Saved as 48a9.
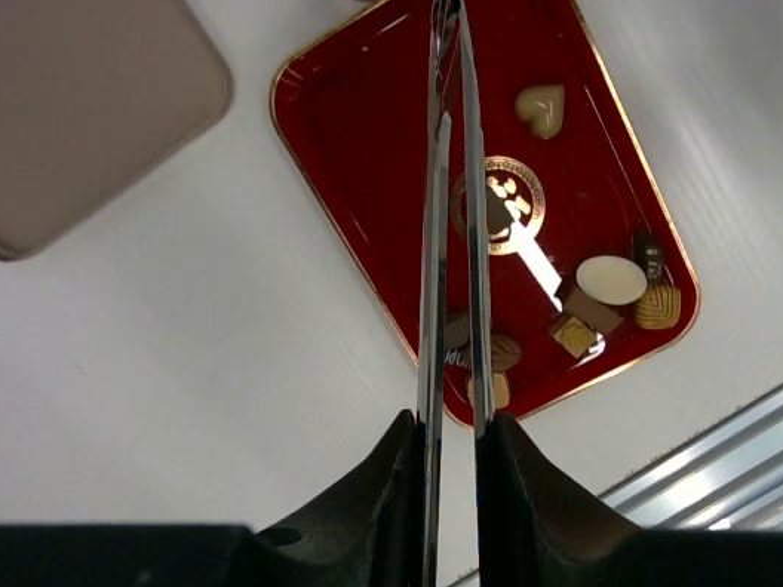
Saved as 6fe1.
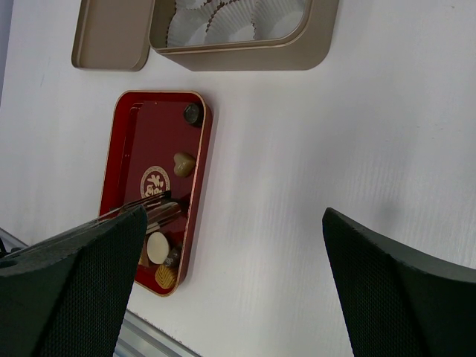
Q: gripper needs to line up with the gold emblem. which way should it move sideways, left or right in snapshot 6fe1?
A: left
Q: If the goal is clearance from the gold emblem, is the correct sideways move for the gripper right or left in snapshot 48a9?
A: left
